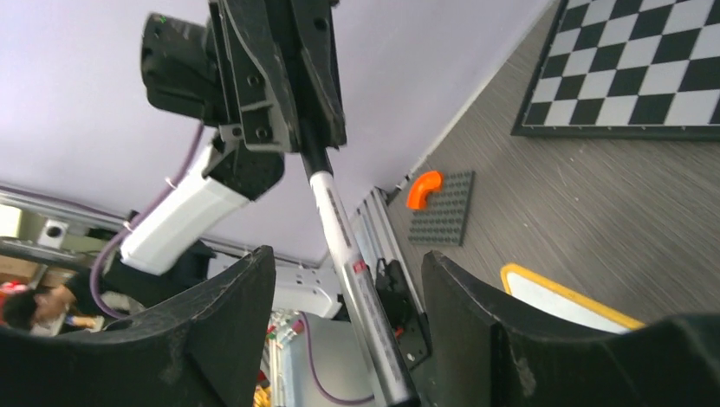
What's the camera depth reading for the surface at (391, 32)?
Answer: 0.650 meters
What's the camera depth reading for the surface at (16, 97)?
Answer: 0.599 meters
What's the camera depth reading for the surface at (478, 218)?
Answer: 0.589 meters
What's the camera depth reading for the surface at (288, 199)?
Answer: 0.843 meters
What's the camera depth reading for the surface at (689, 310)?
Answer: 0.341 meters
